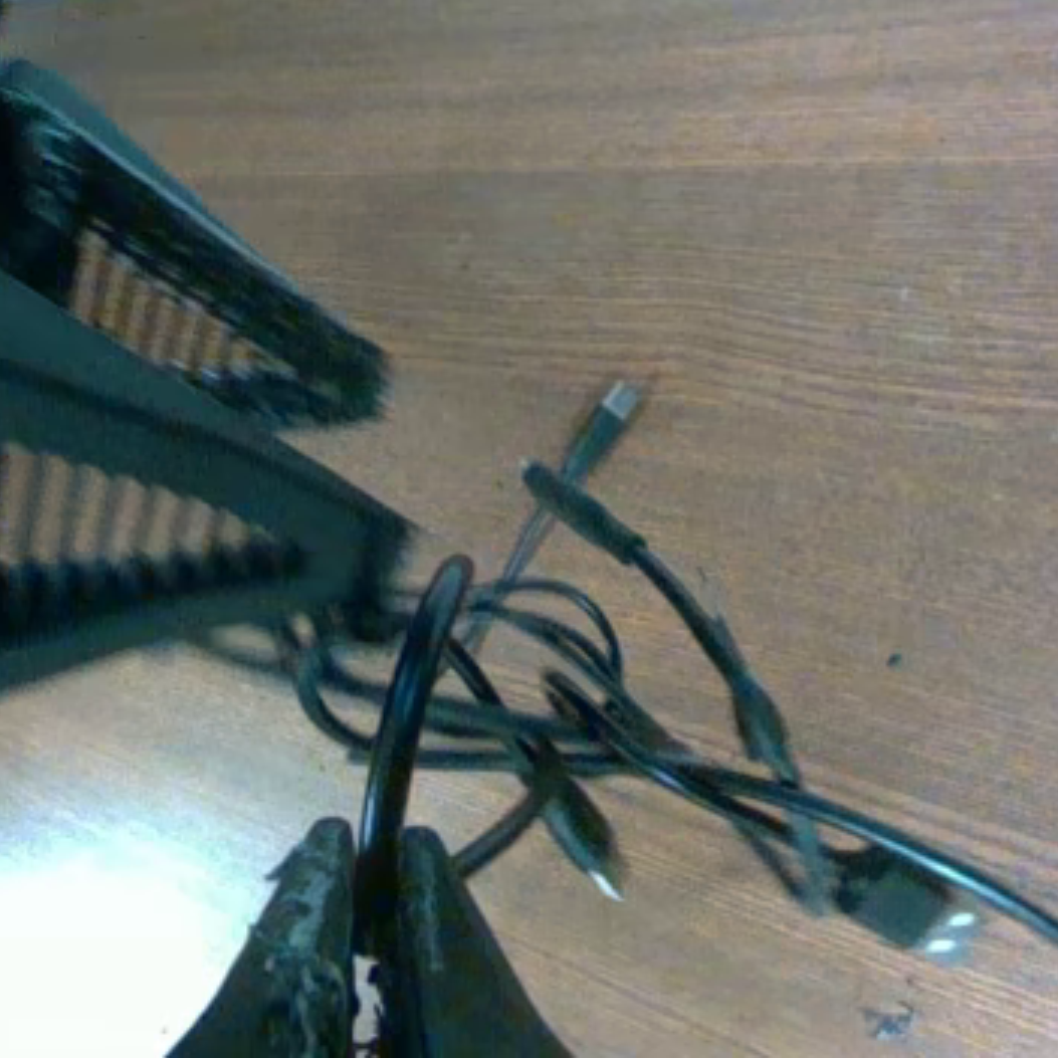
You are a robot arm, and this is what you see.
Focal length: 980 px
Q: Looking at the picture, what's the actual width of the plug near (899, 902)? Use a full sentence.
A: The estimated width of the plug near (899, 902) is 27 millimeters.
